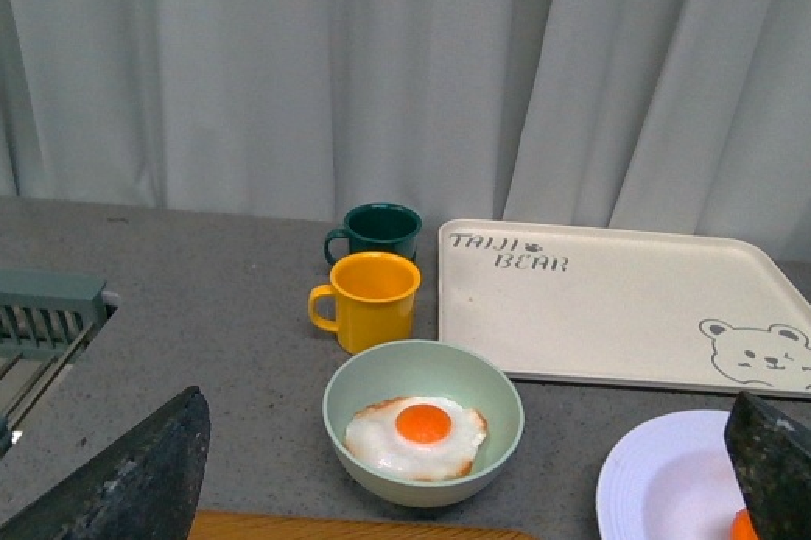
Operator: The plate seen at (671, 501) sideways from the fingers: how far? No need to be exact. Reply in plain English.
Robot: I need to move sideways to line up with the plate seen at (671, 501), and the move is 7 inches right.
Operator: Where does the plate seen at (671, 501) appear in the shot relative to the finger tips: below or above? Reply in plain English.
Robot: In the shot, the plate seen at (671, 501) is below the finger tips.
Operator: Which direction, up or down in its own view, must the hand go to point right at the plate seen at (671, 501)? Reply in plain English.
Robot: In the camera picture, the vertical way to aim at the plate seen at (671, 501) is down.
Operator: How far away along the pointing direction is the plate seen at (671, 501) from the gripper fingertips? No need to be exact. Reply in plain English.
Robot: The axial distance from the jaws to the plate seen at (671, 501) is 8 inches.
